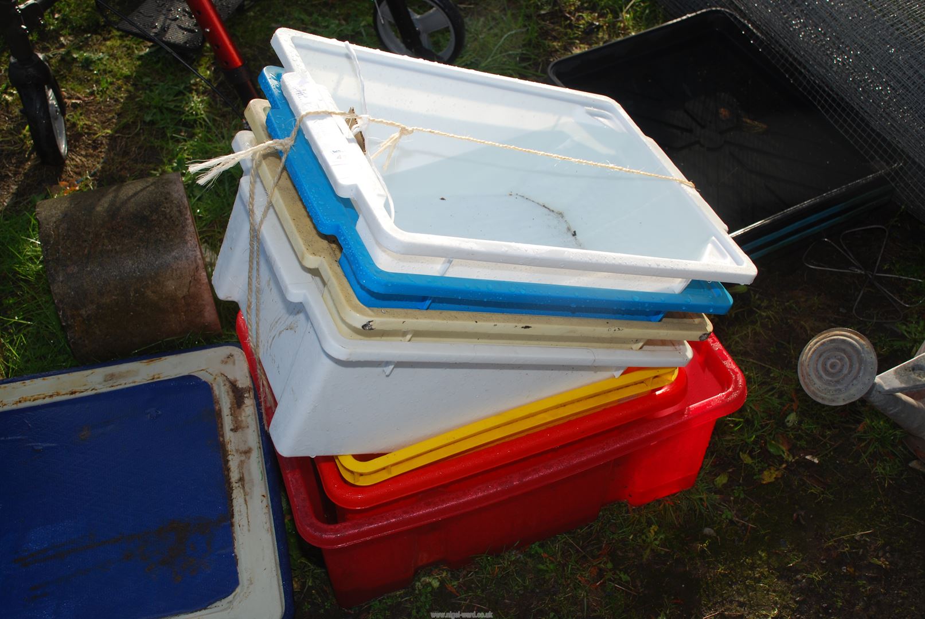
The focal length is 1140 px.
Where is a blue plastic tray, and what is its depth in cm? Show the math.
Location: (456, 288)
Endpoints: (267, 129), (726, 310)
Size in pixels = sqrt((726 - 267)^2 + (310 - 129)^2) = 493 px
Physical size ≈ 46.2 cm
Distance = focal length * physical size / size in pixels = 1140 * 46.2 / 493 = 106.8 cm
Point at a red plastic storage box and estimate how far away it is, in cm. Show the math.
Location: (515, 490)
Endpoints: (308, 541), (741, 404)
Size in pixels = sqrt((741 - 308)^2 + (541 - 404)^2) = 454 px
Physical size ≈ 52.8 cm
Distance = focal length * physical size / size in pixels = 1140 * 52.8 / 454 = 132.6 cm
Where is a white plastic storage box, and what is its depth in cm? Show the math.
Location: (502, 180)
Endpoints: (284, 91), (754, 269)
Size in pixels = sqrt((754 - 284)^2 + (269 - 91)^2) = 503 px
Physical size ≈ 55.7 cm
Distance = focal length * physical size / size in pixels = 1140 * 55.7 / 503 = 126.2 cm
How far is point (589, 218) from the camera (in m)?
1.309
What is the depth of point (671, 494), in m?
1.529
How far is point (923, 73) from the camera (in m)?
1.685
